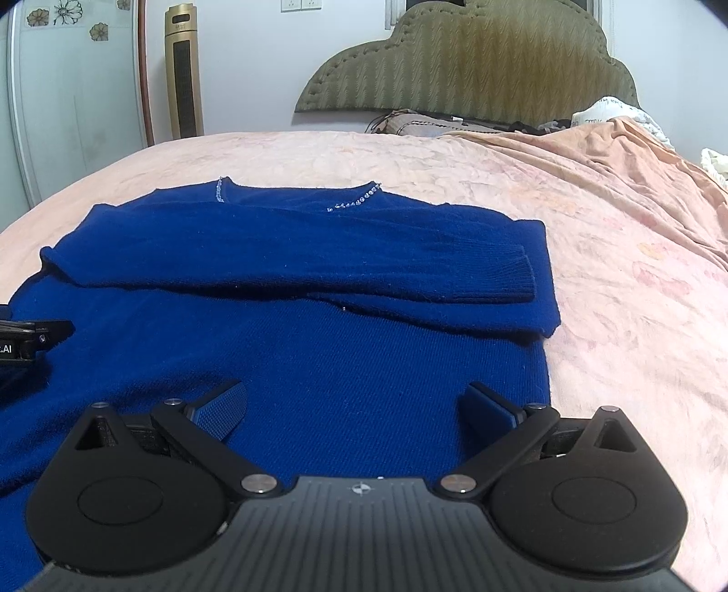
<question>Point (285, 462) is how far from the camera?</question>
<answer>11.8 cm</answer>
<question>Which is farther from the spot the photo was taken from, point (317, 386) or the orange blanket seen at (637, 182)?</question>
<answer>The orange blanket seen at (637, 182)</answer>
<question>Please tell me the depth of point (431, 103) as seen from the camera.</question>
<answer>126.5 cm</answer>
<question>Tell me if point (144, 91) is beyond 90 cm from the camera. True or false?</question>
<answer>True</answer>
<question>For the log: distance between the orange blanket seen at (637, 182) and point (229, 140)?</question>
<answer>82.2 cm</answer>
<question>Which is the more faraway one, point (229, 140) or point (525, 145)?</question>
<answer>Point (229, 140)</answer>
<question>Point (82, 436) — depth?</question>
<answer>6.1 cm</answer>
